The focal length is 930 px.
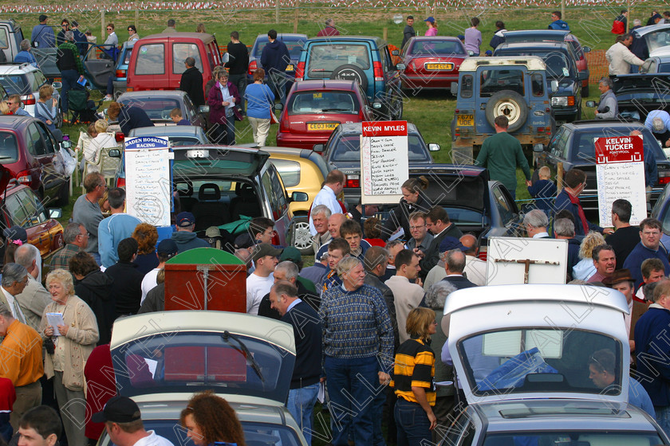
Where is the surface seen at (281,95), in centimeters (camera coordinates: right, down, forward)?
(-133, -316, 2289)

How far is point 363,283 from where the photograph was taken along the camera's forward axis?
7.32 m

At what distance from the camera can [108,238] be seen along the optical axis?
9.49 meters

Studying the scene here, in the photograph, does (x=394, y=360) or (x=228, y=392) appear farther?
(x=394, y=360)

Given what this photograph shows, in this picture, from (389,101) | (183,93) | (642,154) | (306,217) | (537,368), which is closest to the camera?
(537,368)

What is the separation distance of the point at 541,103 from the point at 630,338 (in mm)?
10988

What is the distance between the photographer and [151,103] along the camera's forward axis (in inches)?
687

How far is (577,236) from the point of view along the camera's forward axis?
10.3 meters

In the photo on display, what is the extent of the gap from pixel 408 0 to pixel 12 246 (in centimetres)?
3436

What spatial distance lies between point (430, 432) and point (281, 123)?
10760 millimetres

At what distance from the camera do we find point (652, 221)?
8.85 meters

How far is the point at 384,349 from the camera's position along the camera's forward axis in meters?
7.21

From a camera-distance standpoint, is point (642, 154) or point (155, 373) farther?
point (642, 154)

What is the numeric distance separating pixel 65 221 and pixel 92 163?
44.9 inches

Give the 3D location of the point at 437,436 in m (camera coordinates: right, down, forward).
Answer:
(0.77, 1.61, 6.97)

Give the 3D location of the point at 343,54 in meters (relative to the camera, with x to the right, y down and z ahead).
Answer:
(0.19, -3.85, 21.20)

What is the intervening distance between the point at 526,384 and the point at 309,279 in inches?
133

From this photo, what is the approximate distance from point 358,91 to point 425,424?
1090 centimetres

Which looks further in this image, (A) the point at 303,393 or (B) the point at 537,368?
(A) the point at 303,393

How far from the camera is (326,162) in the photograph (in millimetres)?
14633

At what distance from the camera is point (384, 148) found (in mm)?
11625

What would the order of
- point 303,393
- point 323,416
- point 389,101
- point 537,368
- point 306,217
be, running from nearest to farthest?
point 537,368, point 303,393, point 323,416, point 306,217, point 389,101

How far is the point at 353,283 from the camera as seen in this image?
7148 mm
